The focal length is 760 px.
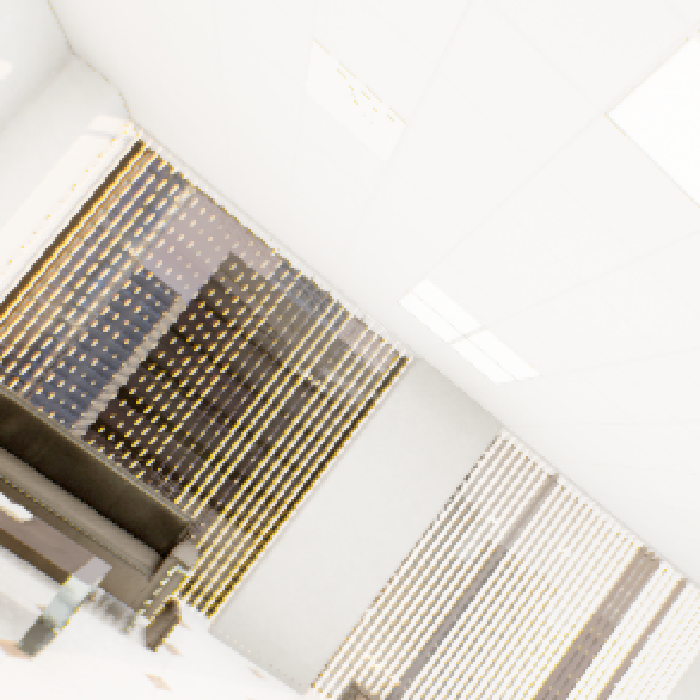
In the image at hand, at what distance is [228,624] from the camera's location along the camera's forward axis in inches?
252

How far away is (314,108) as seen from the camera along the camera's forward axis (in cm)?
396

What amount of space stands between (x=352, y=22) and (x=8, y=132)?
3.96m

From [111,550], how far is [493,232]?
10.7ft

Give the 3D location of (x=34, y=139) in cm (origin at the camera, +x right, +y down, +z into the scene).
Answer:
(-222, -143, 618)

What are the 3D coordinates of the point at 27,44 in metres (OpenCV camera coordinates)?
(-2.06, -1.92, 5.73)

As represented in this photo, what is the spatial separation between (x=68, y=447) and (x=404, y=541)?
2835 mm

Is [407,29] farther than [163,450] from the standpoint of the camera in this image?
No

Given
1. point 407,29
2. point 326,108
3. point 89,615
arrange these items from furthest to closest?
1. point 89,615
2. point 326,108
3. point 407,29

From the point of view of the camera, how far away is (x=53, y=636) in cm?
430

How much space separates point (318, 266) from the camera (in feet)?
21.7

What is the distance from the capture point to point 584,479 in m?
6.48

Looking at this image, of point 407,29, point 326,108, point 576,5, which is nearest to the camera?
point 576,5

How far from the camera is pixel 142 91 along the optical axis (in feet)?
19.3

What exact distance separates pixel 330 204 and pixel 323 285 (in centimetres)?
213

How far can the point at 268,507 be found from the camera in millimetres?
62139

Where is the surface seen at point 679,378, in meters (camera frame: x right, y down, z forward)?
(1.57, 0.15, 3.49)

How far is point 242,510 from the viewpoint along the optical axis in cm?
6190

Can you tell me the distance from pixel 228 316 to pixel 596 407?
59837 millimetres

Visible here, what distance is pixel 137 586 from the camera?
16.7 feet

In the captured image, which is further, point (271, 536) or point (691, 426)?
point (271, 536)

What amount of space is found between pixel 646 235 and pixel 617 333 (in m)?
0.91

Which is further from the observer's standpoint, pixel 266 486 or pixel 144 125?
pixel 266 486
